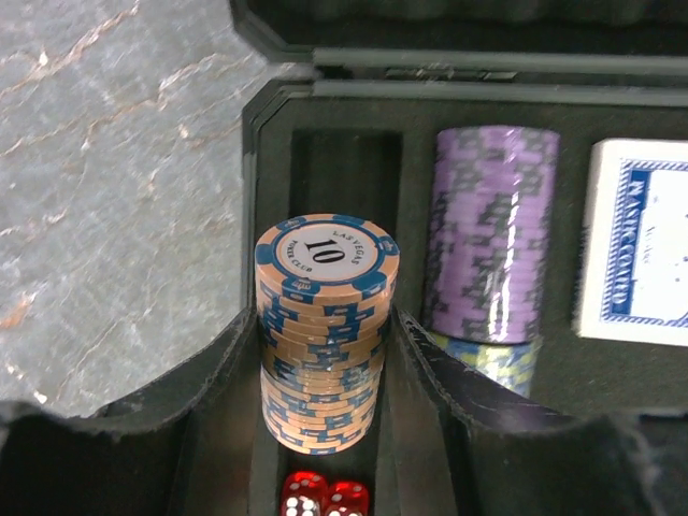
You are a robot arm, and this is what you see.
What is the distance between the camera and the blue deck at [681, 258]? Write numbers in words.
Fifteen centimetres

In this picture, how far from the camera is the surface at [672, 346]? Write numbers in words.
Sixteen centimetres

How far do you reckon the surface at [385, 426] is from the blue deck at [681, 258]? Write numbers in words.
Eleven centimetres

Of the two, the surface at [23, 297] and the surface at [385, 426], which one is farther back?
The surface at [23, 297]

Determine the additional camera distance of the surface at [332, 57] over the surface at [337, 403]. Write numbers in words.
Three centimetres

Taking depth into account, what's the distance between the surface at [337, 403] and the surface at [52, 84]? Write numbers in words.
Twenty-one centimetres

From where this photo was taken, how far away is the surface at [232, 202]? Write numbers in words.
Twenty-three centimetres

